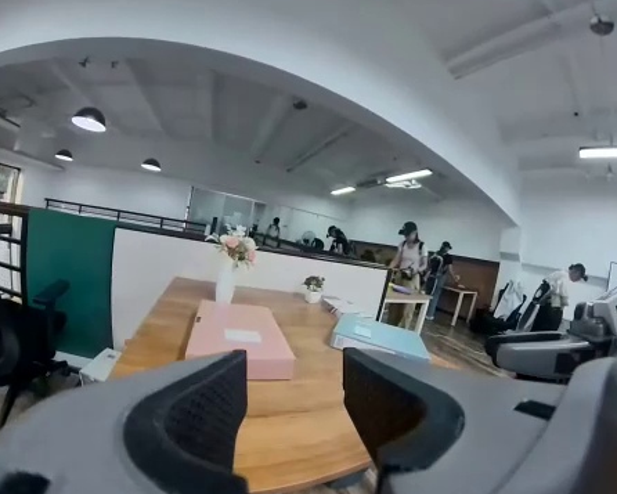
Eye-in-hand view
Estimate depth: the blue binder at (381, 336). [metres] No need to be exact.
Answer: Roughly 0.67 m.
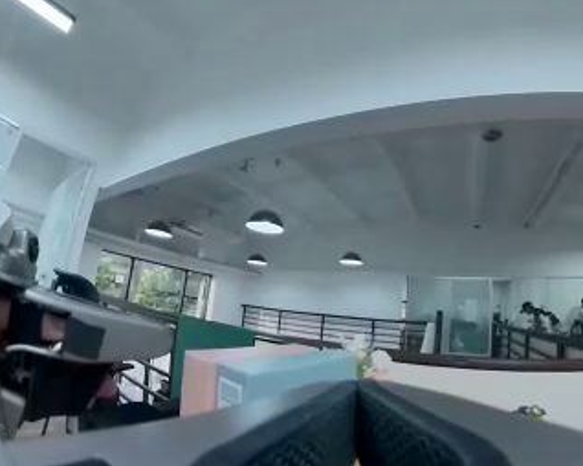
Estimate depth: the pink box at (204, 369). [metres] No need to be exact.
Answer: Roughly 0.31 m.
